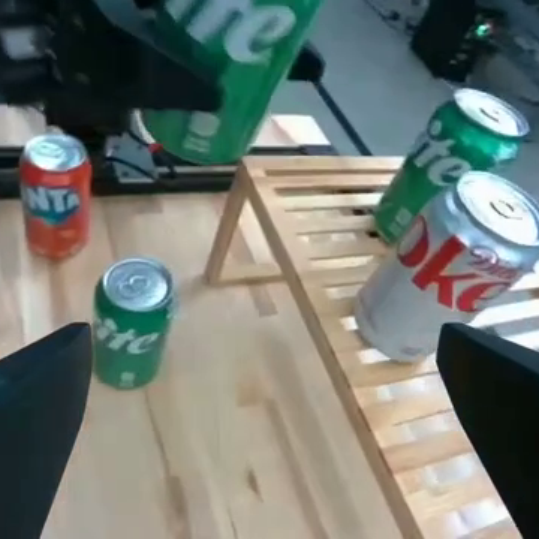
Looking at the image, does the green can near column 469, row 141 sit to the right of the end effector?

Yes.

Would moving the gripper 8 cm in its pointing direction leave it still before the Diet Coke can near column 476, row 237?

Yes.

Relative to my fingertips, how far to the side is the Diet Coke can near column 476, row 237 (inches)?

4.5 in to the right.

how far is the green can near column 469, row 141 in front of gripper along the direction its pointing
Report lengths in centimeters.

23.9 cm.

